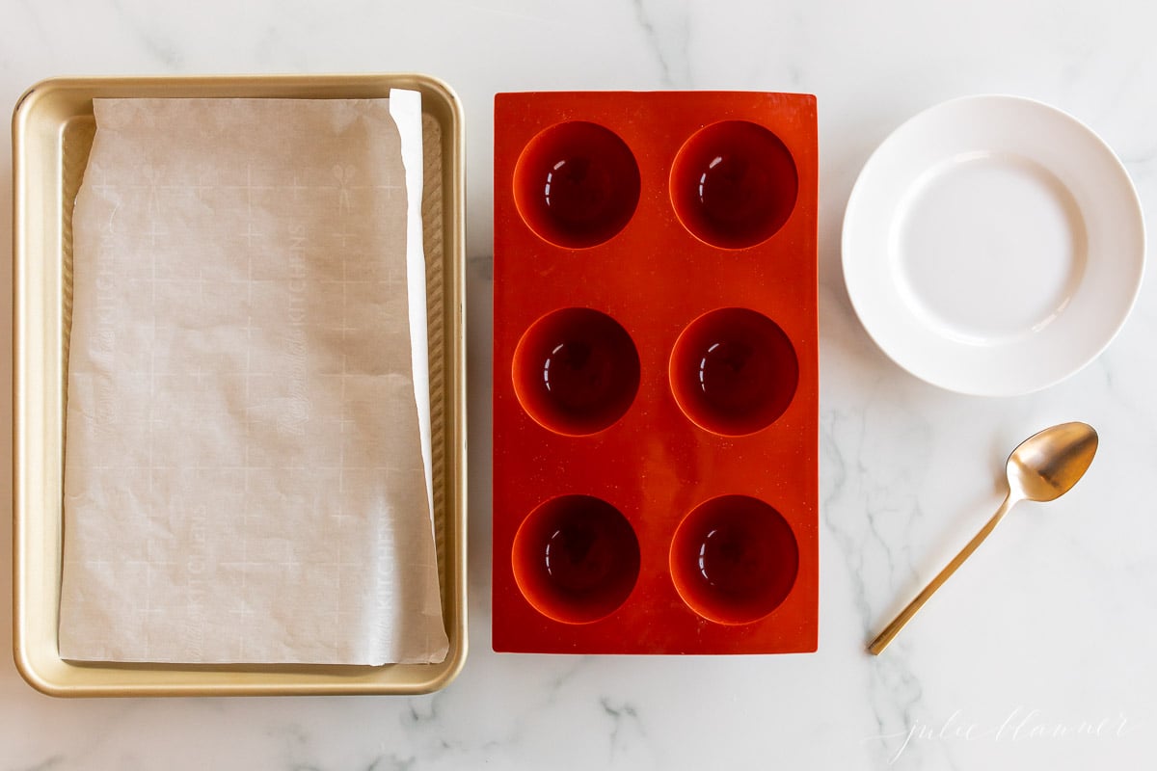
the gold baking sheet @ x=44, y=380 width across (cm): 24
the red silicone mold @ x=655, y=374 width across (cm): 16
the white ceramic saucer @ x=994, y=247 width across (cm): 16
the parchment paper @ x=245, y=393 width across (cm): 19
